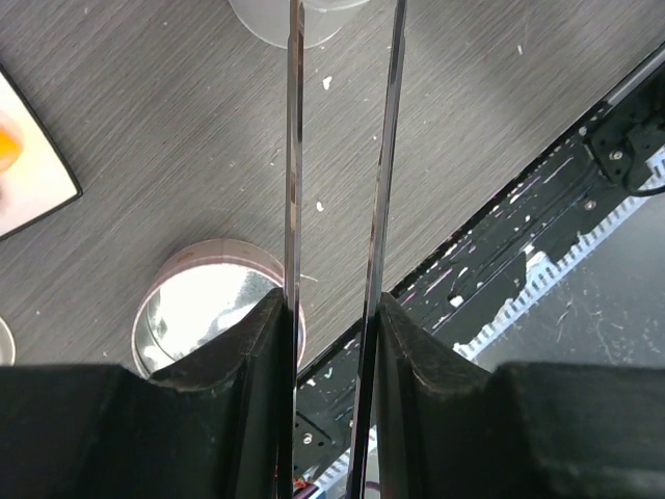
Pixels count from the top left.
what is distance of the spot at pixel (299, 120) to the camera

0.343 meters.

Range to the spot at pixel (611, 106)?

0.410 meters.

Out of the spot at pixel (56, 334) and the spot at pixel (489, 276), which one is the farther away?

The spot at pixel (489, 276).

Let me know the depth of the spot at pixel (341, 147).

0.363 meters.

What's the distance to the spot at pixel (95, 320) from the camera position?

0.360 meters.

